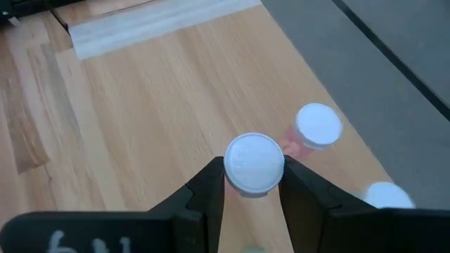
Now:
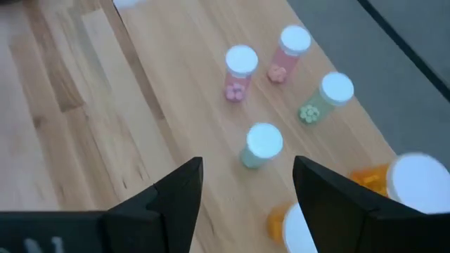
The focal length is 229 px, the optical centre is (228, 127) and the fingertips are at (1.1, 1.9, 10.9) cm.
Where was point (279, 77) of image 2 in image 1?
[291, 155]
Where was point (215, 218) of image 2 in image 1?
out of view
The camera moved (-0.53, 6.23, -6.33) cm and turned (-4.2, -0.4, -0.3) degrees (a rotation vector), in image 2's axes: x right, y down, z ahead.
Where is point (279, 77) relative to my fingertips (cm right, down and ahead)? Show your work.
In image 1: (291, 155)
Lens distortion: small
With the camera's turn undone = (291, 155) rotated by (4.2, 0.4, 0.3) degrees = (292, 138)
Parallax in y = 138 - 77 = 61 px
Pixels from centre = 138 - 127 = 11 px
Depth = (focal length × move down - pixels from centre × move ahead) / parallax = (229 × 6.23 - 11 × (-6.33)) / 61 = (1426.67 - (-69.63)) / 61 = 1496.3 / 61 = 24.5 cm
Right of the camera = (x - centre x) × depth / focal length = (279 - 228) × 24.5 / 229 = 5.5 cm
Down from the camera = (y - centre y) × depth / focal length = (77 - 127) × 24.5 / 229 = -5.3 cm
Offset = (right, down, depth) - fingertips = (5.5, -5.3, 24.5) - (1.1, 1.9, 10.9) = (4.4, -7.2, 13.6) cm
Between the fingers? no
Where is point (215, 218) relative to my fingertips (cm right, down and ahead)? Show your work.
In image 1: out of view, so can't triangulate
Depth ≈ 20.3 cm
Right of the camera = (x - centre x) × depth / focal length = (215 - 228) × 20.3 / 229 = -1.2 cm
Down from the camera = (y - centre y) × depth / focal length = (218 - 127) × 20.3 / 229 = 8.1 cm
Offset = (right, down, depth) - fingertips = (-1.2, 8.1, 20.3) - (1.1, 1.9, 10.9) = (-2.3, 6.2, 9.4) cm
Between the fingers? no
